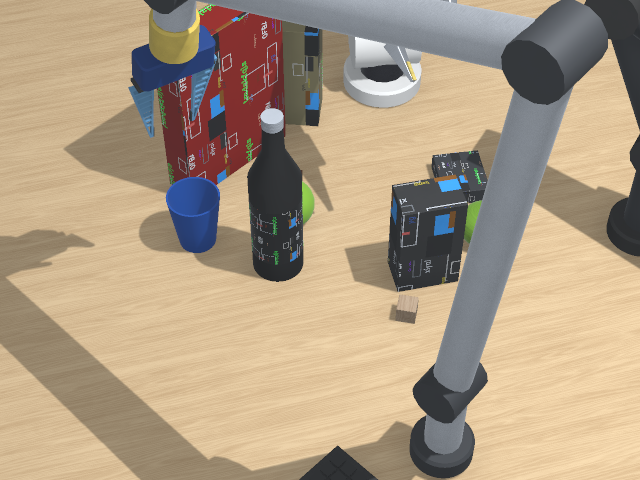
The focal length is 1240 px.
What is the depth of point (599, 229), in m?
1.90
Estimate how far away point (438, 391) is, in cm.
148.3
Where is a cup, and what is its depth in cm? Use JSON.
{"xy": [191, 203], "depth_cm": 187.1}
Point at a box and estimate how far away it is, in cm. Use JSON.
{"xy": [426, 232], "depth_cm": 173.1}
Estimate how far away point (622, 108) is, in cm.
207.5
